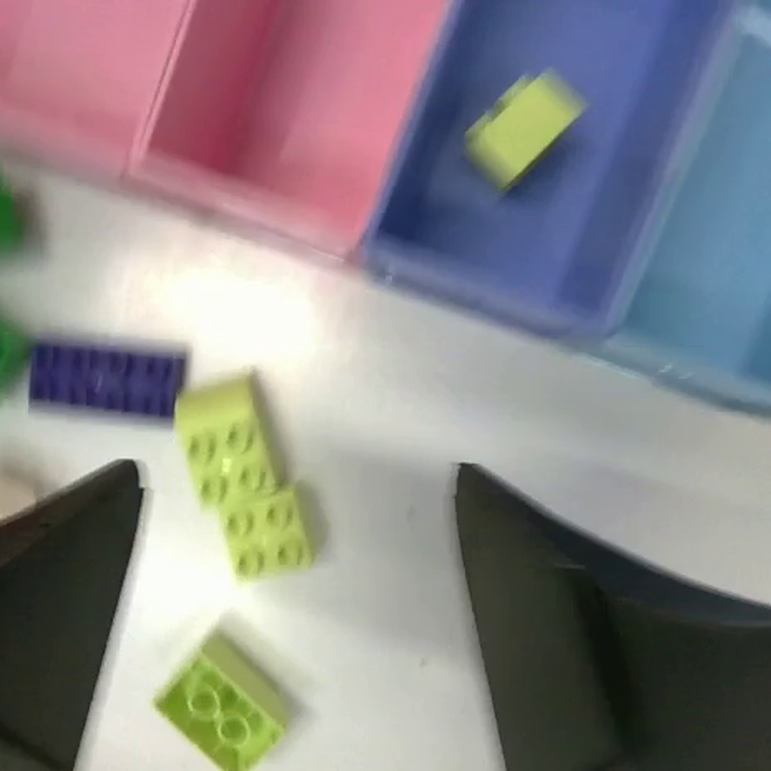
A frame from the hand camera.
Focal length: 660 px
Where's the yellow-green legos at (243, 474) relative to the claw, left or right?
left

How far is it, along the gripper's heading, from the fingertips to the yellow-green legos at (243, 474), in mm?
57 millimeters

